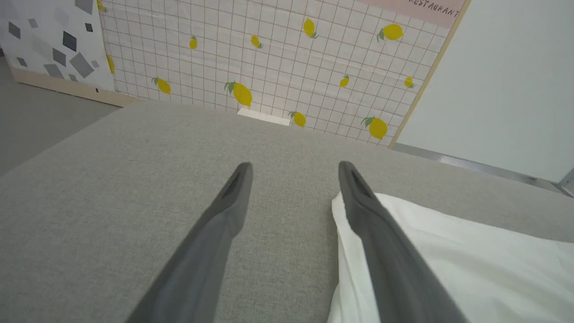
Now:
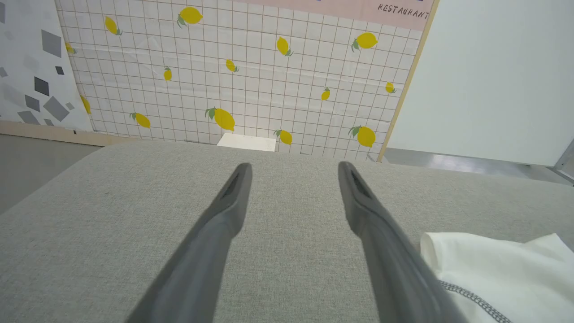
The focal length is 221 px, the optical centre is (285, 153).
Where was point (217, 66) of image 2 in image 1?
[242, 41]
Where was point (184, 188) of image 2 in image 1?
[213, 145]
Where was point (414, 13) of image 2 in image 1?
[444, 10]
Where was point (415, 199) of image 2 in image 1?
[421, 183]
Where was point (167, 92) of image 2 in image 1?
[191, 61]
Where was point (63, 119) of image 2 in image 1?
[87, 75]
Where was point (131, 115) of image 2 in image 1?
[153, 79]
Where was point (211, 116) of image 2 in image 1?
[230, 90]
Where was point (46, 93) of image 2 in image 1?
[74, 49]
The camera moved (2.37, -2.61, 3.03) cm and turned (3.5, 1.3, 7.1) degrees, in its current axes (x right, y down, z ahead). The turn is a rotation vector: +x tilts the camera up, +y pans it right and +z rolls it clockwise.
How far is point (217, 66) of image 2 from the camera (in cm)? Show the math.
In image 1: (242, 41)
Lens distortion: small
Without the rotation = (242, 41) rotated by (-3.5, -1.3, -7.1) degrees = (226, 63)
Disparity in x = 226 - 217 = 9 px, too small to triangulate
Estimated depth ≈ 80.5 cm
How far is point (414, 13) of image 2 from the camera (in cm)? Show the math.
In image 1: (444, 10)
Lens distortion: too large to triangulate
Estimated depth ≈ 71.3 cm
